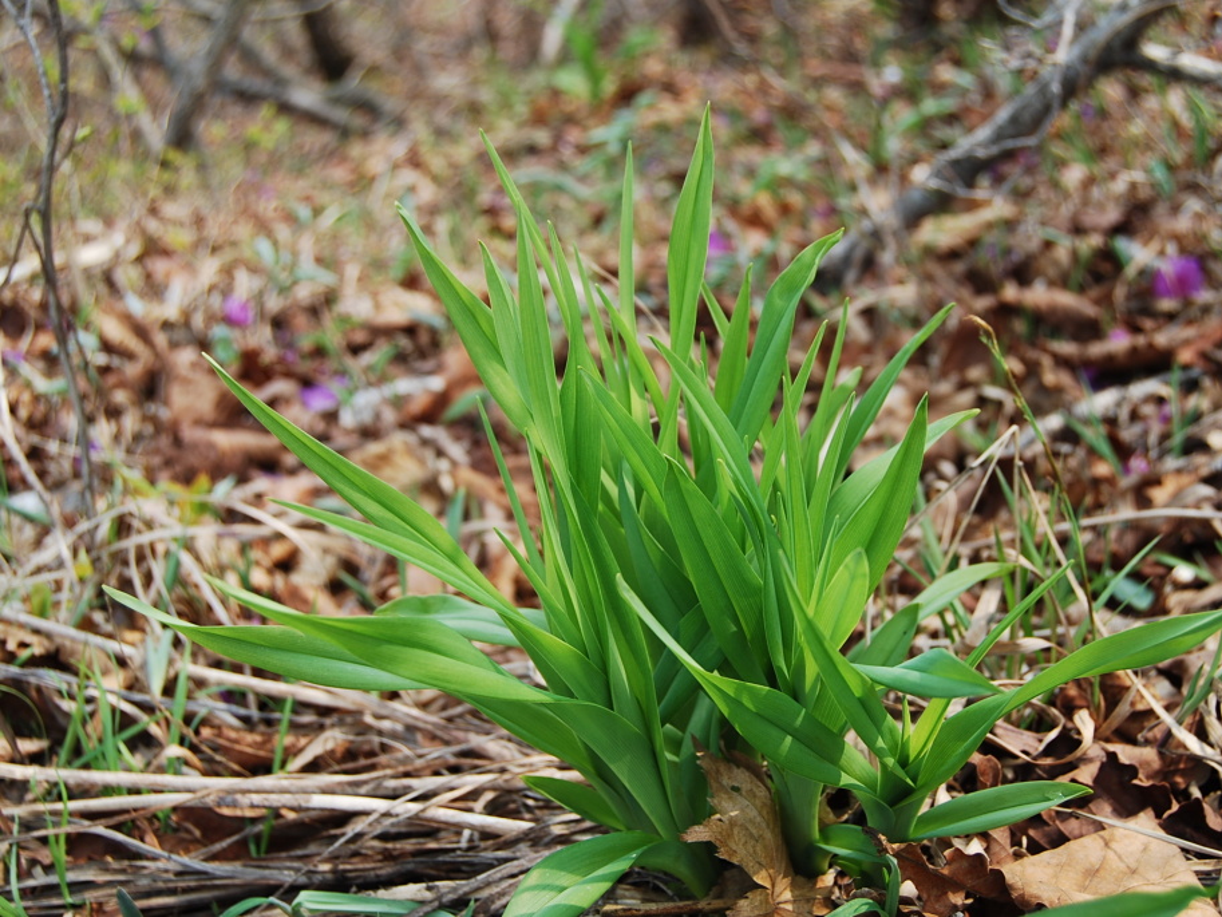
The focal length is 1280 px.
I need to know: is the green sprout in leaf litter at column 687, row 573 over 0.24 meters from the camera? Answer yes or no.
Yes
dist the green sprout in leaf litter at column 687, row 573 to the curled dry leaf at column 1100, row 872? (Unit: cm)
~20.4 centimeters
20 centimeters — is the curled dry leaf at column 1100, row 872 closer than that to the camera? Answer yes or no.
No
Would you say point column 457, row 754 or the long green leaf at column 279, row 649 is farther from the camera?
Point column 457, row 754 is more distant.
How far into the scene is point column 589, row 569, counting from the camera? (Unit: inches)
I'd estimate 18.7 inches.
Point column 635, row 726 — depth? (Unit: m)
It's roughly 0.476 meters from the lens.
